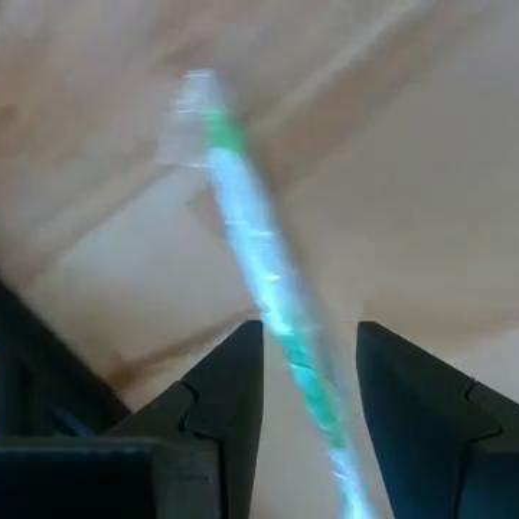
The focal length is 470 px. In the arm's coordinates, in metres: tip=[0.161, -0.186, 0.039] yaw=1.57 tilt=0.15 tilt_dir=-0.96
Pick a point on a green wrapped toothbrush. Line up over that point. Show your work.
Green wrapped toothbrush: at (267, 274)
Going straight down, the gripper lands at: (312, 265)
Gap right in the picture ~ -0.014 m
Gap up in the picture ~ -0.005 m
Picture right, in the arm's axes = (cos(yaw), sin(yaw)) = (cos(1.57), sin(1.57)) = (0.001, 1.000)
Picture up, in the arm's axes = (-sin(yaw), cos(yaw)) = (-1.000, 0.001)
Move = gap right * picture right + gap up * picture up = -0.014 * (0.001, 1.000) + (-0.005) * (-1.000, 0.001) = (0.005, -0.014) m
New position = tip + move = (0.161, -0.186) + (0.005, -0.014) = (0.166, -0.200) m
Length of the move = sqrt(0.005**2 + (-0.014)**2) = 0.015 m
Lined up before the move (within 0.02 m)? 0.015 < 0.02, so yes
